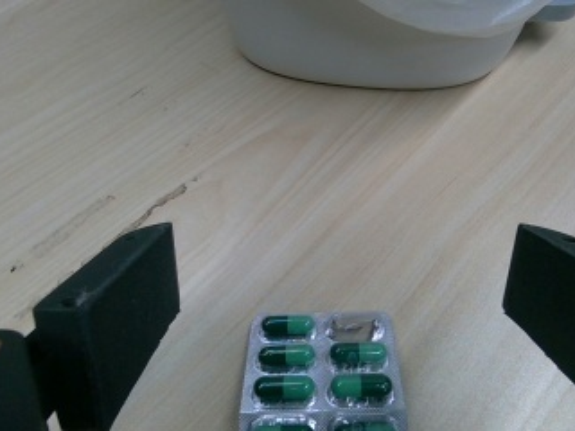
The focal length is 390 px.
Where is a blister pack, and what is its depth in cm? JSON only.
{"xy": [322, 372], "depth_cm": 14.5}
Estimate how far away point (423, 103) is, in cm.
22.4
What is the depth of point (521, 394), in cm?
14.5
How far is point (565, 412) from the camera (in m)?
0.141
